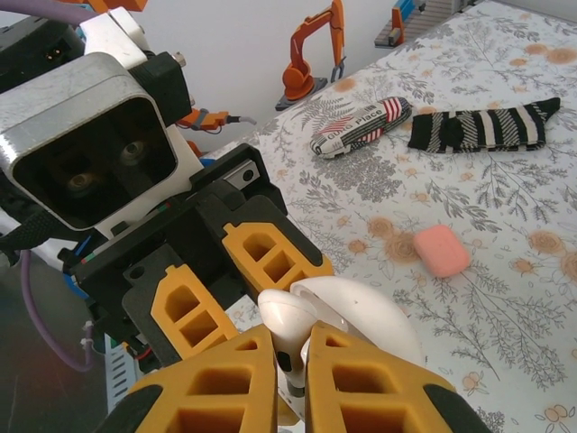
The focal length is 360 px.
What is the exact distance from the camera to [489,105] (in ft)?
1.69

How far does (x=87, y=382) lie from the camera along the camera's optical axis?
1.459 ft

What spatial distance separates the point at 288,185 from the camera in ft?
1.79

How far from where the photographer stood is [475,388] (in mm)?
315

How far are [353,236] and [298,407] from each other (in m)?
0.36

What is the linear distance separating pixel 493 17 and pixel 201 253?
735 mm

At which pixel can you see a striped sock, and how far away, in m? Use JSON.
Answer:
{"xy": [482, 126], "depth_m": 0.473}

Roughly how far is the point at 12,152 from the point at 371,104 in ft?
1.91

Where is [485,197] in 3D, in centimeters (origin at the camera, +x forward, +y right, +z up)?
(42.6, 23.7, 2.3)

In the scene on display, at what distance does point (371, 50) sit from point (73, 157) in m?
0.77

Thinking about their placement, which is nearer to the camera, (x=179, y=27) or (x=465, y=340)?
(x=465, y=340)

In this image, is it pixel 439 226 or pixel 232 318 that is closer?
pixel 439 226

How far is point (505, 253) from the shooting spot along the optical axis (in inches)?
14.91

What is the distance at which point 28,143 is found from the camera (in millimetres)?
87

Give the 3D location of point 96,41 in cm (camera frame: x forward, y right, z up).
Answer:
(11.7, -6.4, 5.8)

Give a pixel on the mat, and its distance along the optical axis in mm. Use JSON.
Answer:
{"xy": [505, 298], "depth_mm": 352}

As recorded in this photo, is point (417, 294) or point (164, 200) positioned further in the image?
point (417, 294)

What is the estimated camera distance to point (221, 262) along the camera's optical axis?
0.570 ft

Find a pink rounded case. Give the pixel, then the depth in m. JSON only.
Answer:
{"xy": [441, 251], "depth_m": 0.381}

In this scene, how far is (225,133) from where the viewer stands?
73.1 cm
